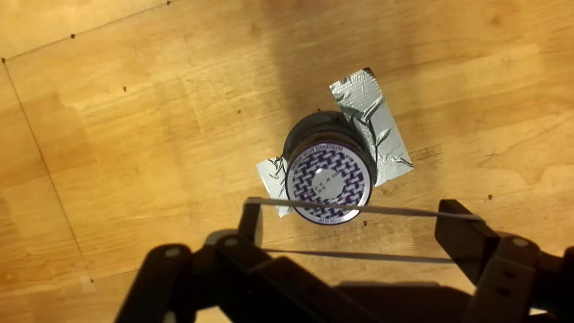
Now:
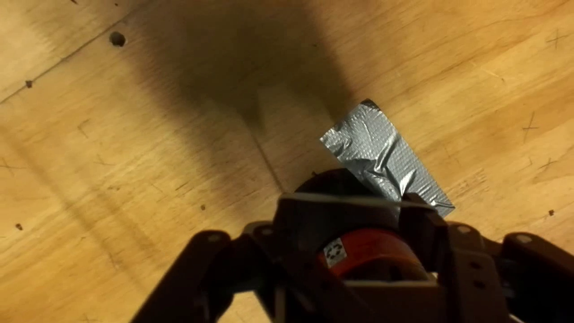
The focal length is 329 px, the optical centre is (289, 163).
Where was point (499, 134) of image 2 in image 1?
[457, 120]
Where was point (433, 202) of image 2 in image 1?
[398, 158]
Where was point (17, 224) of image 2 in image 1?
[124, 87]
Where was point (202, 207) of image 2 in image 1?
[239, 111]
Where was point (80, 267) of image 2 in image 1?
[147, 129]
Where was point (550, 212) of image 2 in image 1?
[489, 197]
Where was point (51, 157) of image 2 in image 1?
[161, 50]
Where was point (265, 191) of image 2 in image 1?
[283, 112]
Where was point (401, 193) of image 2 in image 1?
[376, 142]
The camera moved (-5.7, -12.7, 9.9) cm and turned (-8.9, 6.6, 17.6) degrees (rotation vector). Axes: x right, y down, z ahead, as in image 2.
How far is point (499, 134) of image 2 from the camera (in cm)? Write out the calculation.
Same point in image 1: (457, 120)
Lens distortion: small
Corrected for the turn = (457, 120) rotated by (8.9, -6.6, -17.6) degrees = (390, 27)
Shift in x = 390 - 499 = -109 px
Pixels from centre = 390 - 289 = 101 px
Depth = (focal length × move right - pixels from centre × move ahead) / shift = (329 × (-5.7) - 101 × 9.9) / (-109) = (-1875.3 - 999.9) / (-109) = -2875.2 / (-109) = 26.4 cm
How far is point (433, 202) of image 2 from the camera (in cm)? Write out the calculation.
Same point in image 1: (398, 158)
Lens distortion: small
Corrected for the turn = (398, 158) rotated by (8.9, -6.6, -17.6) degrees = (345, 81)
Shift in y = 81 - 202 = -121 px
Pixels from centre = 81 - 163 = -82 px
Depth = (focal length × move down - pixels from centre × move ahead) / shift = (329 × (-12.7) - (-82) × 9.9) / (-121) = (-4178.3 - (-811.8)) / (-121) = -3366.5 / (-121) = 27.8 cm
